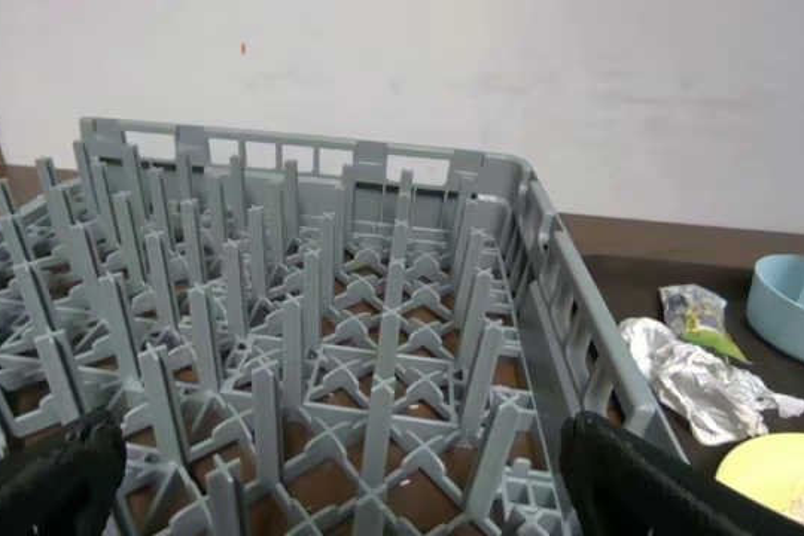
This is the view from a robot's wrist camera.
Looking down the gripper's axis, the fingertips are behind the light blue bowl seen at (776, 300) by 25 centimeters.
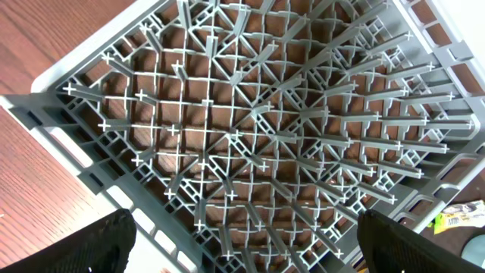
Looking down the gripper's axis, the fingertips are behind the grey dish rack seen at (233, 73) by 32 centimeters.
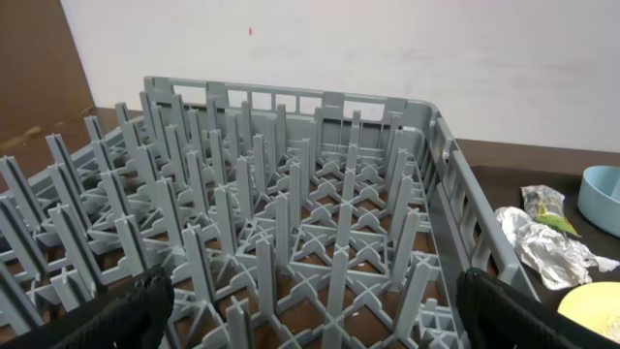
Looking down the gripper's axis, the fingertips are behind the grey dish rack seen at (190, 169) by 22 centimeters.
